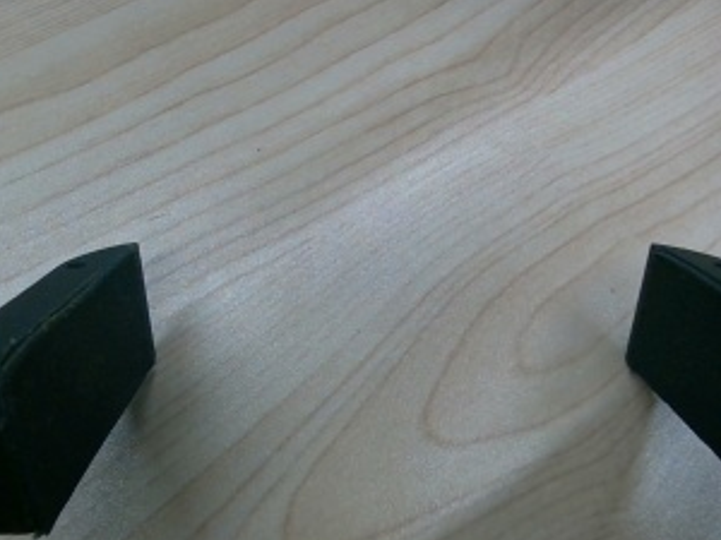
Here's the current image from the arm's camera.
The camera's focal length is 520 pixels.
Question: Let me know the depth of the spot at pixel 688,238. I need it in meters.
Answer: 0.130 m

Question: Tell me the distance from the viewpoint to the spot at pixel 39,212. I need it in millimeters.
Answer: 124 mm

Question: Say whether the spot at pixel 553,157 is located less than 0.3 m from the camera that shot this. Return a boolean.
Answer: true

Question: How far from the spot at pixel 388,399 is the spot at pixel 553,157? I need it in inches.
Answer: 3.1 in

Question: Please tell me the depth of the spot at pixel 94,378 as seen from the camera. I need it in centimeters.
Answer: 7.6 cm

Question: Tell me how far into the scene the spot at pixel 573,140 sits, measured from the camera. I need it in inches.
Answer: 5.6 in

